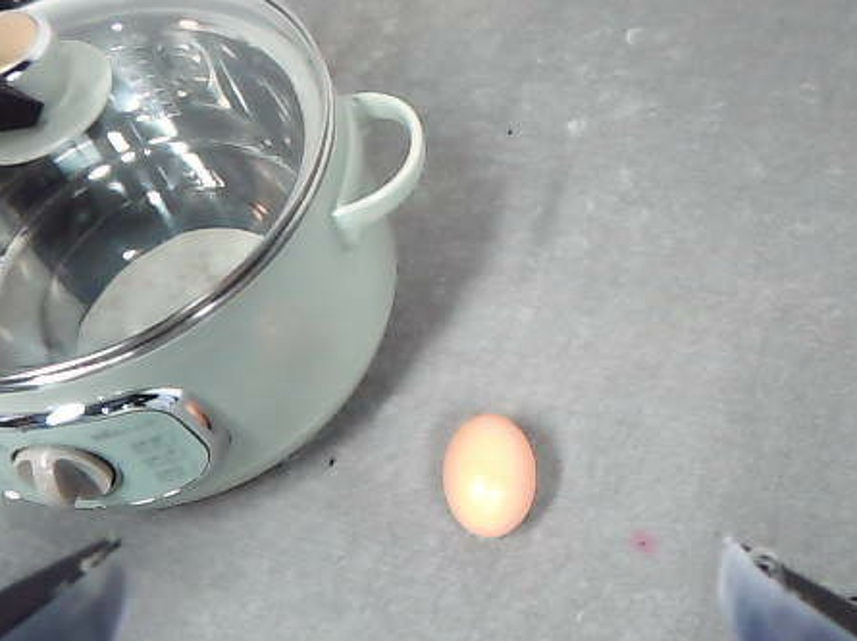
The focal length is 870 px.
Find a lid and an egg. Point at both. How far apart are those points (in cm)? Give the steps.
Lid: pixel (85, 168), depth ≈ 45.2 cm
Egg: pixel (488, 474), depth ≈ 38.5 cm
Difference in the image plane ≈ 25.6 cm
Depth difference = 45.2 - 38.5 = 6.7 cm
Total distance = √(difference in the image plane² + depth difference²) = √(25.6² + 6.7²) = 26.5 cm
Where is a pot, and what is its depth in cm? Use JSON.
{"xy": [201, 349], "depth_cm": 34.0}
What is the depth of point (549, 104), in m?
0.539
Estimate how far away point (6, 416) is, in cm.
34.0
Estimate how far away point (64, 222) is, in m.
0.461
